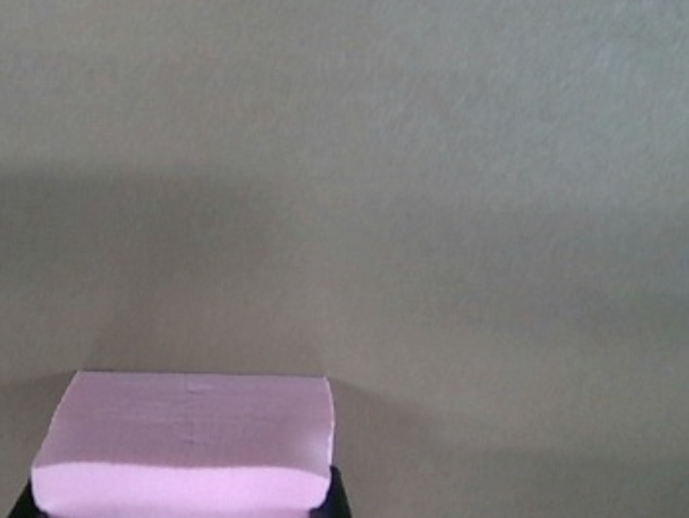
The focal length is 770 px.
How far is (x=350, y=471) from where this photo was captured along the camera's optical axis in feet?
0.648

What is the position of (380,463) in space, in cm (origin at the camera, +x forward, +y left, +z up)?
(19.8, -0.8, -5.1)

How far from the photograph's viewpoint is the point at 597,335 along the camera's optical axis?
0.199m

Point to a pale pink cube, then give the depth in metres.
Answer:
[182,509], 0.135 metres

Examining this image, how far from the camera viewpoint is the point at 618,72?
19.0cm

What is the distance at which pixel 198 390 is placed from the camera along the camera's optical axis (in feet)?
0.574

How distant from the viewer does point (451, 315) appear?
0.194m

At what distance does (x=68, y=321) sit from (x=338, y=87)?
0.088m

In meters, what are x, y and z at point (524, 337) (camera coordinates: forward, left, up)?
(0.197, -0.044, -0.019)

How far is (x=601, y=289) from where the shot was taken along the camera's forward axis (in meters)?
0.197

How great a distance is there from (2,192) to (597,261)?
146mm

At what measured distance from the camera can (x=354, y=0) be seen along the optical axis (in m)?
0.180

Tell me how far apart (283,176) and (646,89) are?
0.089m

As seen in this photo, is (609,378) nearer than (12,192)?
No

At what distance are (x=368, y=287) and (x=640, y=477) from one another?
8.5 cm

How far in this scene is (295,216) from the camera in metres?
0.186
